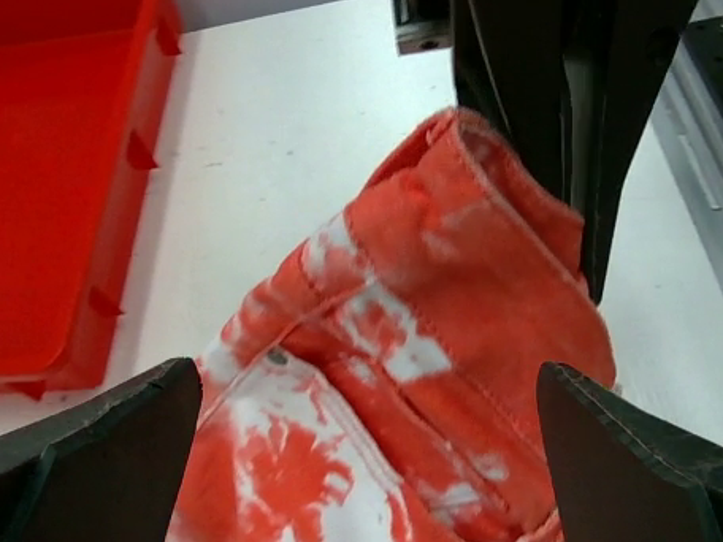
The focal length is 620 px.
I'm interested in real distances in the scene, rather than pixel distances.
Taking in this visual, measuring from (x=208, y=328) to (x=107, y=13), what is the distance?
39.1 centimetres

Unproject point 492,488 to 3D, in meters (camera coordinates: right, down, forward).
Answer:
(0.041, 0.069, 0.191)

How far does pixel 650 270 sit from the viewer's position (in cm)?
43.4

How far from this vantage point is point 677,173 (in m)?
0.473

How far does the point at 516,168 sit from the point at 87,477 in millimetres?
116

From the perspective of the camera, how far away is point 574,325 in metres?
0.165

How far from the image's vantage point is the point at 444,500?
0.200 meters

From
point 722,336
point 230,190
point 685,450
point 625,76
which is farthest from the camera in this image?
point 230,190

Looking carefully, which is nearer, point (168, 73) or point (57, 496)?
point (57, 496)

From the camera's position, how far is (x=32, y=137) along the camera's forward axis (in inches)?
24.38

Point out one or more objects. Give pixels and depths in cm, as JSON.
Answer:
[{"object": "trousers", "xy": [416, 349], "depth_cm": 17.5}]

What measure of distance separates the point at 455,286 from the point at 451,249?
0.012 metres

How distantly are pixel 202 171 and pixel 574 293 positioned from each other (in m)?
0.453

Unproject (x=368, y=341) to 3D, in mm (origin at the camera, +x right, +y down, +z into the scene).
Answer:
(2, 21, 184)

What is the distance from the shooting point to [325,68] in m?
0.599

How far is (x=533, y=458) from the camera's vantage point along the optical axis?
7.23 inches

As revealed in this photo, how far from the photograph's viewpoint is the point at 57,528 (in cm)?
8.9

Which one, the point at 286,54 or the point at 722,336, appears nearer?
the point at 722,336
